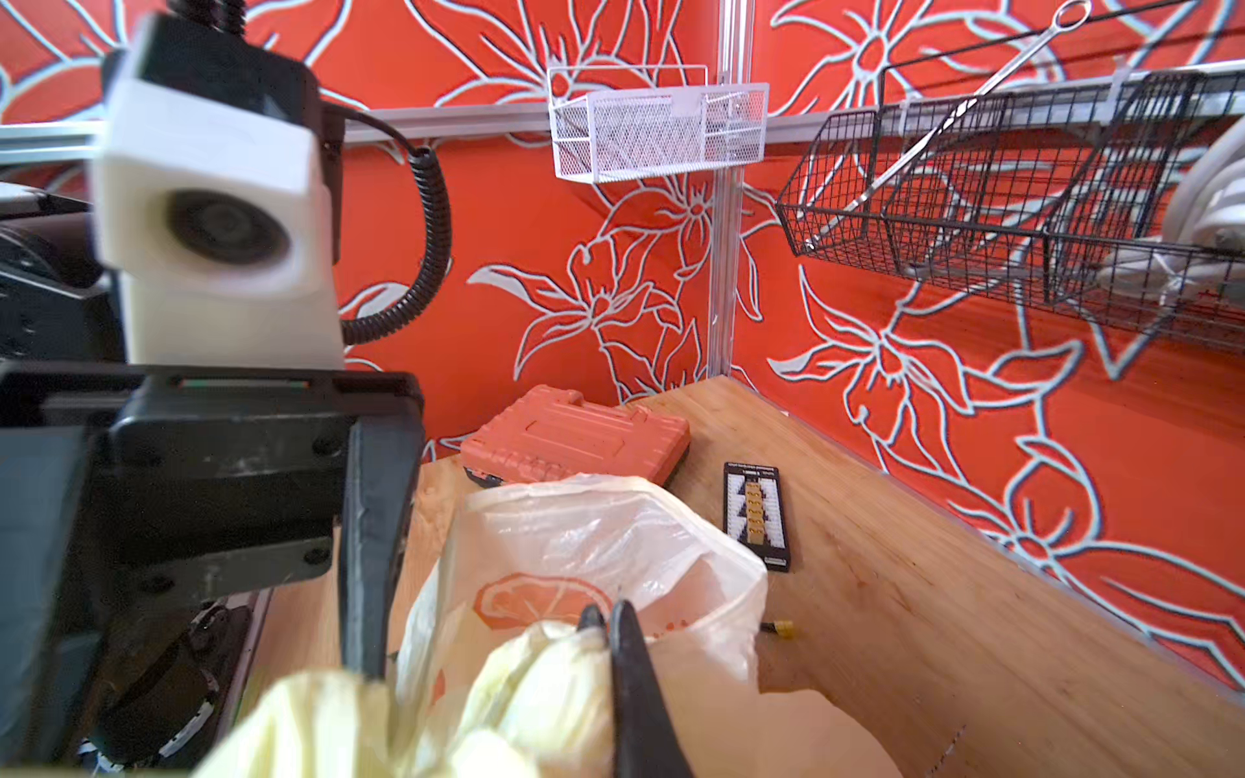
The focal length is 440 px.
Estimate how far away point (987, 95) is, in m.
0.377
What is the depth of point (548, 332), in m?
0.722
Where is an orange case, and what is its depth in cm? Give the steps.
Location: (555, 436)
Endpoints: (475, 433), (690, 435)
Span in the image = sqrt((690 - 475)**2 + (435 - 433)**2) = 215 px
Actual span ~ 29.5 cm
Distance = focal length * actual span / span in the image = 440 * 29.5 / 215 = 60.4 cm
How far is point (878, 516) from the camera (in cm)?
50.8
